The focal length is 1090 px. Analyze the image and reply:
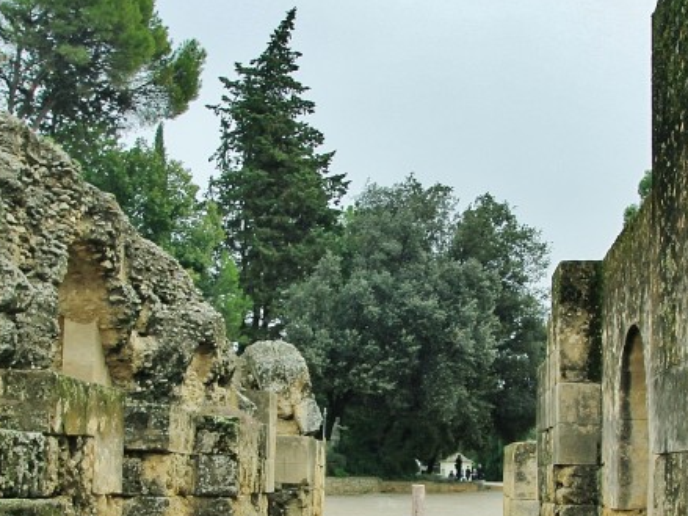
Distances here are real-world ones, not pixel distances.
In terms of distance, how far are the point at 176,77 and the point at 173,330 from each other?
23.2m

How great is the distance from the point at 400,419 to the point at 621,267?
71.1ft

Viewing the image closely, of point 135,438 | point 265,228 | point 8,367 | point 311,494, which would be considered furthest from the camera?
point 265,228

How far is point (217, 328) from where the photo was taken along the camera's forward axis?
1181 cm

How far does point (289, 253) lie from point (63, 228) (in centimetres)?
2970

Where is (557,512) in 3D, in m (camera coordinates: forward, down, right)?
(10.39, 2.49, 2.09)

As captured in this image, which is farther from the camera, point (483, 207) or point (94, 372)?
point (483, 207)

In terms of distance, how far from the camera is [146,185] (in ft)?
100

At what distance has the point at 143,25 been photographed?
105 feet

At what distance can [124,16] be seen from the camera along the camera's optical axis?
31074 millimetres

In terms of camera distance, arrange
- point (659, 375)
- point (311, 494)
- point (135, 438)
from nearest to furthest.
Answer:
point (659, 375) → point (135, 438) → point (311, 494)

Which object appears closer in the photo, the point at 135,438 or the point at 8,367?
the point at 8,367

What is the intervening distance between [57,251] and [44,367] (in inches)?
44.2

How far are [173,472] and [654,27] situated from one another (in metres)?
5.72

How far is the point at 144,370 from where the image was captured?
10.3m

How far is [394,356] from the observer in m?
30.5

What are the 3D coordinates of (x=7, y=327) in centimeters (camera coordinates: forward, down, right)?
(638, 41, -194)

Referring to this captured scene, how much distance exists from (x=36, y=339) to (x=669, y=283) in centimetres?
465

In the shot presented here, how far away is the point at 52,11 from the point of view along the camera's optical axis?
101ft

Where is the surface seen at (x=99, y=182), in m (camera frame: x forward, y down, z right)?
(30.02, -1.96, -6.54)

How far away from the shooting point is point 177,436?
9.63 meters

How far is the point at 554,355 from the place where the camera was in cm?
1117

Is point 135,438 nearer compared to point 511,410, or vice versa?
point 135,438
